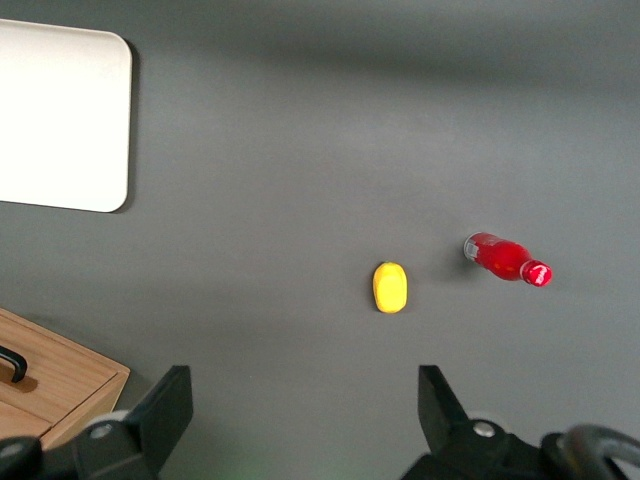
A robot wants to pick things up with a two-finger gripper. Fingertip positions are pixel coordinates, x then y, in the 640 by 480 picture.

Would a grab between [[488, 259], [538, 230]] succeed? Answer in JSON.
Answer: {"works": false, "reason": "misses"}

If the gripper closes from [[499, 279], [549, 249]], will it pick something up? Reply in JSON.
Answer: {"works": true}

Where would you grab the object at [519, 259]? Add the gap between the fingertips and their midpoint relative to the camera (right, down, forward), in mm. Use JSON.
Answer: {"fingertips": [[517, 298], [529, 239]], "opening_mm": 72, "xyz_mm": [238, 35, 459]}

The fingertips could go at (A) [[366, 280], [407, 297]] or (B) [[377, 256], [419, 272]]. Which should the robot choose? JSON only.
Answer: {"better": "A", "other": "slips"}

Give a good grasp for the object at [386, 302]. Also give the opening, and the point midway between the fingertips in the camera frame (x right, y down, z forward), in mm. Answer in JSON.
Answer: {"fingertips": [[366, 285], [409, 284]], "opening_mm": 68, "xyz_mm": [99, 70, 606]}

